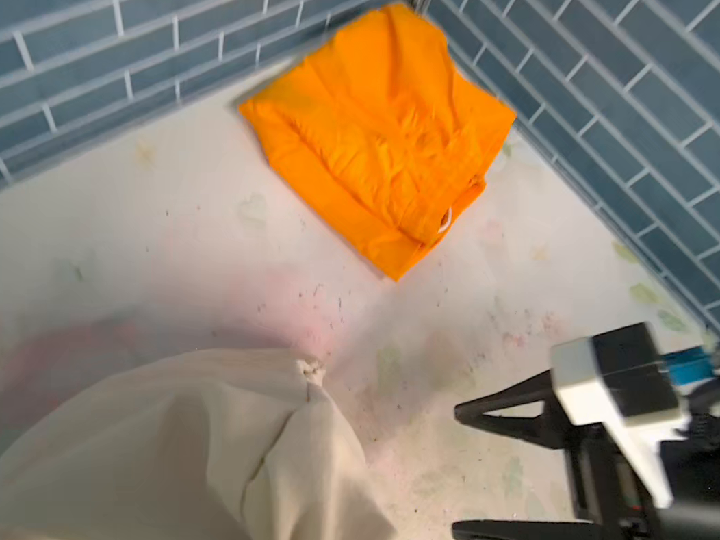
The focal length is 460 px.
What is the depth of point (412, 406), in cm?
49.9
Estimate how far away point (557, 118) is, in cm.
66.8
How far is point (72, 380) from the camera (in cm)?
44.5
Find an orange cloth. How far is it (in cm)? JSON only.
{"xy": [380, 133], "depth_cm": 57.5}
